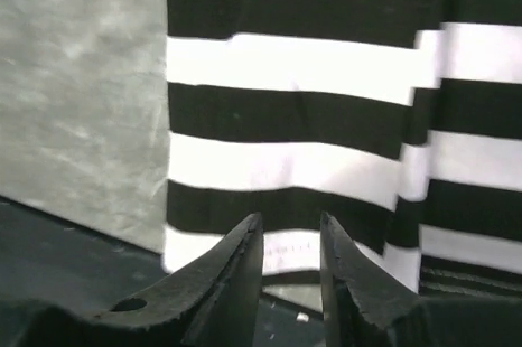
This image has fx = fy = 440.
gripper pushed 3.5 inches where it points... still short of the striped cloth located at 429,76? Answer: nope
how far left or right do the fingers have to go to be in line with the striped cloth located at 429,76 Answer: right by 1.9 inches
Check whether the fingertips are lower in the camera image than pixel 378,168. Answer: yep
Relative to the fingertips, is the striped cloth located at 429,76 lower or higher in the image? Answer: higher
